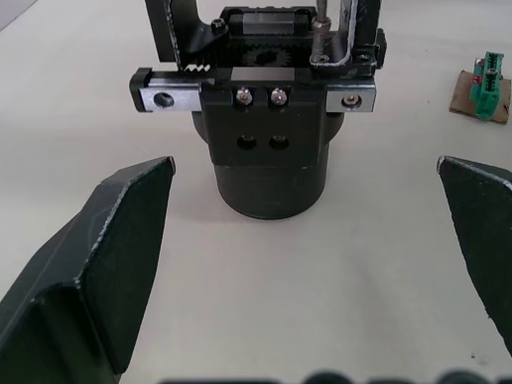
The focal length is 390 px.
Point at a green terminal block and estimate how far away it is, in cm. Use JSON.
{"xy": [487, 71], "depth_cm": 20.3}
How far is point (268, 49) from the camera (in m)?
0.140
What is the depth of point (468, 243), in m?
0.086
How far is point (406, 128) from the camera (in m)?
0.194
